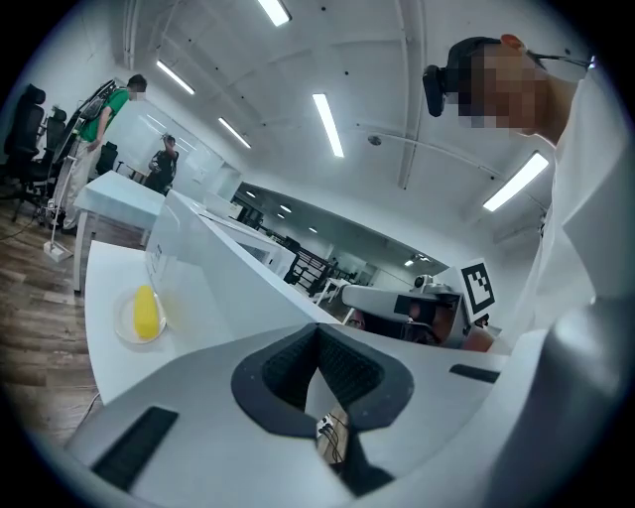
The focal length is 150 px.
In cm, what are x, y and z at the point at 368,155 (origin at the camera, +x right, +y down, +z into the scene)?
(115.2, -213.8, 292.1)

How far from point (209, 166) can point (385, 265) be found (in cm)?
666.9

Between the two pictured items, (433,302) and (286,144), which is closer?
(433,302)

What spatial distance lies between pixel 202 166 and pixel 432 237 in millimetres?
6635

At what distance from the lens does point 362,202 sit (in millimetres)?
3441

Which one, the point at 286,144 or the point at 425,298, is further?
the point at 286,144

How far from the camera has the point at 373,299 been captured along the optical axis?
0.490 ft

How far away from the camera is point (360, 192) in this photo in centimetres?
346.6

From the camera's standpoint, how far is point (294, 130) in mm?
3284

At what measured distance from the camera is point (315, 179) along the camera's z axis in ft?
12.944

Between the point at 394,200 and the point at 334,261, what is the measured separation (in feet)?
9.402

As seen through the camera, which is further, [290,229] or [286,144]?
[290,229]

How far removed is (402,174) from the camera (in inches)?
106.53

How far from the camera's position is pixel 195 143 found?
3110mm

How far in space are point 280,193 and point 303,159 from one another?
49.86 inches

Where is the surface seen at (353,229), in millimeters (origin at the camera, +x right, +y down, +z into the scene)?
(1243, -717, 4962)

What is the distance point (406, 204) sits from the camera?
10.042 feet
